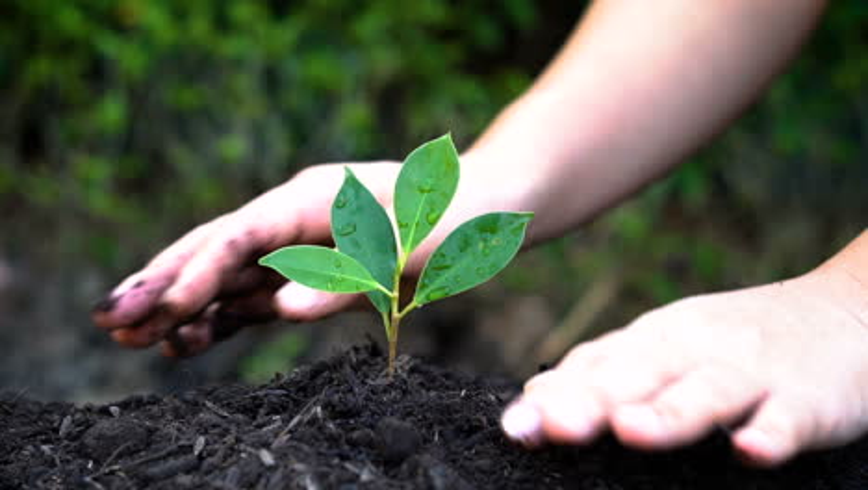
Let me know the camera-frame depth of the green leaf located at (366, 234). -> Approximately 58.0 cm
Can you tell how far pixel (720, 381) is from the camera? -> Approximately 52.2 cm
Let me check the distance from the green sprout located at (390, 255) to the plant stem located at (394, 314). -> Approximately 2.4 cm
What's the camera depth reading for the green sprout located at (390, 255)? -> Approximately 58.4 cm
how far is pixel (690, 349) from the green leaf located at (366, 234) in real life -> Approximately 13.6 cm
